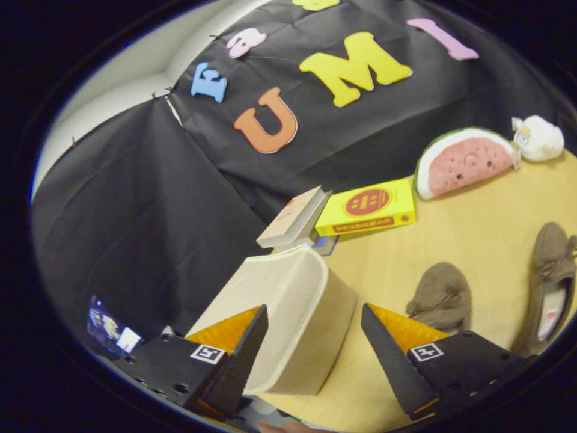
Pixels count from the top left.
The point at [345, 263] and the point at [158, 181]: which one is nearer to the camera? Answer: point at [345, 263]
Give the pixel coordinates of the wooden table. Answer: [471, 241]
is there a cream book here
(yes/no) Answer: Yes.
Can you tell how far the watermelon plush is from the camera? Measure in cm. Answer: 28.4
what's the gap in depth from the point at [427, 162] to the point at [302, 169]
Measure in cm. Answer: 53.4
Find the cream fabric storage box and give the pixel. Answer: [291, 312]
